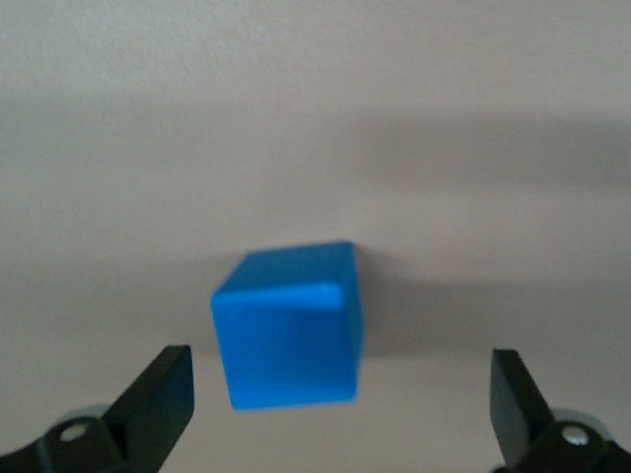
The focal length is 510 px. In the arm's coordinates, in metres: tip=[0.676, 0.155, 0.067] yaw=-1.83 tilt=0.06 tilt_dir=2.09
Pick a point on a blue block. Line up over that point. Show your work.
Blue block: at (288, 315)
Where the gripper would land: (353, 327)
Offset right in the picture ≈ -0.023 m
Offset up in the picture ≈ 0.006 m
Picture right, in the arm's axes = (cos(yaw), sin(yaw)) = (cos(-1.83), sin(-1.83)) = (-0.256, -0.967)
Picture up, in the arm's axes = (-sin(yaw), cos(yaw)) = (0.967, -0.256)
Move = offset right × picture right + offset up × picture up = -0.023 × (-0.256, -0.967) + 0.006 × (0.967, -0.256) = (0.012, 0.021) m
New position = tip + move = (0.676, 0.155) + (0.012, 0.021) = (0.688, 0.176) m
Length of the move = √(0.012² + 0.021²) = 0.024 m
Lined up to begin with (within 0.02 m)? 0.024 ≥ 0.02, so no
